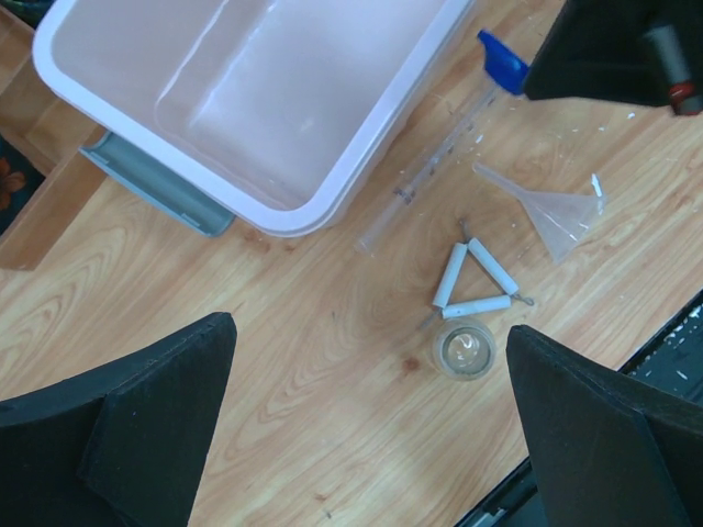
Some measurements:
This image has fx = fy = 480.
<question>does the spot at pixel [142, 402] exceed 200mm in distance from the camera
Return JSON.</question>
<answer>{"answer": false}</answer>
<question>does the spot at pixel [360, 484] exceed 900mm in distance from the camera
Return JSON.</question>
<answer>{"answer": false}</answer>
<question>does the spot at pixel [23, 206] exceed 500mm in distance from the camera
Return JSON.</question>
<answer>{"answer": false}</answer>
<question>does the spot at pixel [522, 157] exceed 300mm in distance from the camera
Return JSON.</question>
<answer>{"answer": true}</answer>
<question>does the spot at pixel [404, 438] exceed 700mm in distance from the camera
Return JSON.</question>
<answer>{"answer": false}</answer>
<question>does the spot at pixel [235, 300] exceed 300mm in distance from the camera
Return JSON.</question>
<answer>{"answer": true}</answer>
